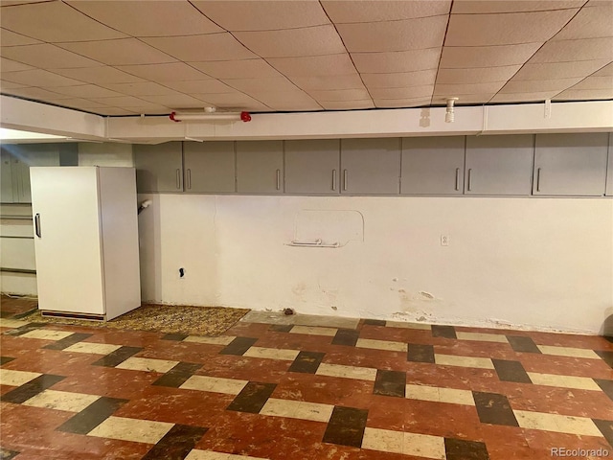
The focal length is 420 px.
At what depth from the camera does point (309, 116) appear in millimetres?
4020

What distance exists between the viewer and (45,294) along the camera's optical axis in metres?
4.88

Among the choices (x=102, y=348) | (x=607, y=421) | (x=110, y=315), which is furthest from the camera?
(x=110, y=315)

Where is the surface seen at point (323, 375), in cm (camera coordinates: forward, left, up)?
(350, -14, -122)

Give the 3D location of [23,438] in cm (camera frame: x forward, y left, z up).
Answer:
(266, 181, -133)

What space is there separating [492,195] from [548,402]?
215 cm

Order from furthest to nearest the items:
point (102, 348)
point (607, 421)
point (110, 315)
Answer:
point (110, 315) → point (102, 348) → point (607, 421)

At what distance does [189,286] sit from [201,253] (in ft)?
1.54

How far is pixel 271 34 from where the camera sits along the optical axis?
202cm

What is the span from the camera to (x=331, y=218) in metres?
4.91

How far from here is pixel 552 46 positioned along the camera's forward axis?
2.17 m

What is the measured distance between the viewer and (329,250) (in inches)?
195

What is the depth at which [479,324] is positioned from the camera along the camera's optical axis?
4605 mm

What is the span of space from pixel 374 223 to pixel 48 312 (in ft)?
13.0

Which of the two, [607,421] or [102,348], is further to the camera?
[102,348]

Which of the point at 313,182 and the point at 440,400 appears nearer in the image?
the point at 440,400

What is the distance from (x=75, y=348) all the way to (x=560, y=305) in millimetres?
4951

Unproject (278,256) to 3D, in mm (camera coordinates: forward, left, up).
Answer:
(5105, 346, -322)

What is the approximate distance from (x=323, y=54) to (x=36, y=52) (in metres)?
1.57

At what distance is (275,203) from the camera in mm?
5059

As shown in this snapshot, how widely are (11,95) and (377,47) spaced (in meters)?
2.98

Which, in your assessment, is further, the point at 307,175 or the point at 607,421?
the point at 307,175

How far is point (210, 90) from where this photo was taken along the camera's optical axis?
318cm
